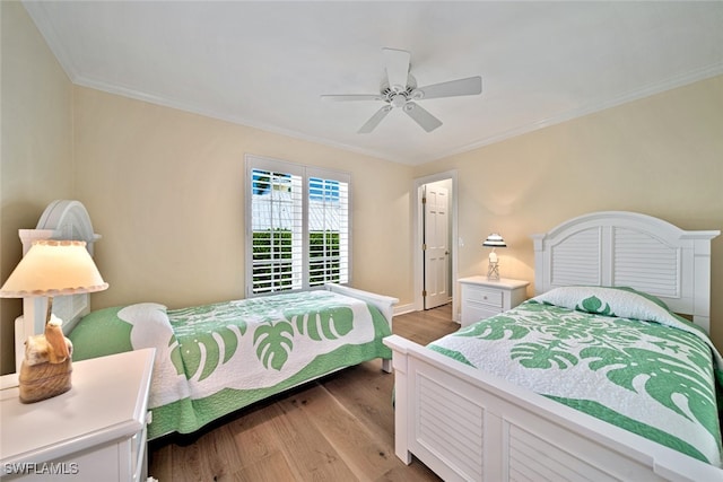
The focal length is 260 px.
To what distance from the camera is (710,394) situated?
1.08 m

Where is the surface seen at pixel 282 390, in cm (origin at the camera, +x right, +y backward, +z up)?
(-57, -193, -109)

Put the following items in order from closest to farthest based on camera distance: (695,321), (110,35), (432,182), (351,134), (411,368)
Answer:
(411,368)
(110,35)
(695,321)
(351,134)
(432,182)

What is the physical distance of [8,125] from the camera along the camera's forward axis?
127 cm

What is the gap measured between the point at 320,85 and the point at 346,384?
256cm

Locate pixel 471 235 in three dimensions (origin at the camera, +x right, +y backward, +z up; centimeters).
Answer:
(153, -366, 8)

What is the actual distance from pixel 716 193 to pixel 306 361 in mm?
3433

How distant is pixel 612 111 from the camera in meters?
2.48

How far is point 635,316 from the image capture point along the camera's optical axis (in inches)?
74.2

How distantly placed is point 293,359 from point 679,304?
3.04 meters

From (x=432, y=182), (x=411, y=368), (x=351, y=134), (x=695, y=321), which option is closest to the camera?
(x=411, y=368)

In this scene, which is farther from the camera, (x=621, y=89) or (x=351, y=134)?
(x=351, y=134)

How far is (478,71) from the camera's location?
2.04 meters

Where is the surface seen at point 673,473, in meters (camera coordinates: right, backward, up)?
(0.77, -0.65, -0.57)

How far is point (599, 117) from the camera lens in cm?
256

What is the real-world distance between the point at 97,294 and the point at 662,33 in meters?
4.50

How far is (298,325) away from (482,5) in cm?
238

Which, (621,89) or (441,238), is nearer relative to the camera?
(621,89)

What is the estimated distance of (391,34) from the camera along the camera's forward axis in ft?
5.47

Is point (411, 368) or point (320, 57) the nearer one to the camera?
point (411, 368)

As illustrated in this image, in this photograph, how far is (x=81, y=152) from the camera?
212 centimetres

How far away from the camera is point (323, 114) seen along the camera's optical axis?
274cm

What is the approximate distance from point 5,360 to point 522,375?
2.43 m
